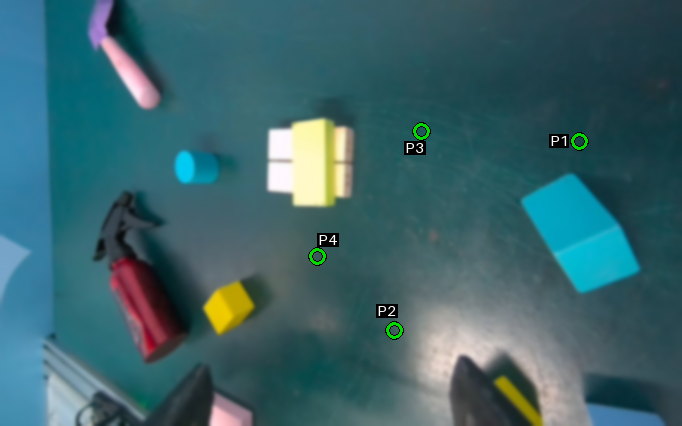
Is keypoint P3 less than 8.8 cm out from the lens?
No
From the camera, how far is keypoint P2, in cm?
23.8 cm
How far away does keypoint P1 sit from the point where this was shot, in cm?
17.8 cm
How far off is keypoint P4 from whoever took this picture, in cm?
26.5 cm
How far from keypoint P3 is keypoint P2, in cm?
13.9 cm
